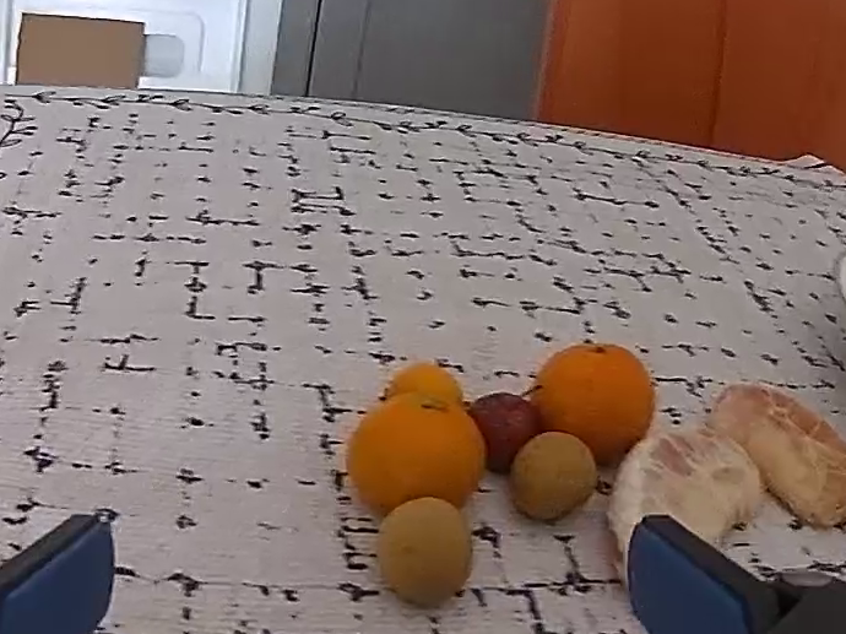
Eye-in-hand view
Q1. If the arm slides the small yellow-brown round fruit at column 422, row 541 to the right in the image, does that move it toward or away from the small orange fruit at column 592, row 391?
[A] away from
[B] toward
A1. B

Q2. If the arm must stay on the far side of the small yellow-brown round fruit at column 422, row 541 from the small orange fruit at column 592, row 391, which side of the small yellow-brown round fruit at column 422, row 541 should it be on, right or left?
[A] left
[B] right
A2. A

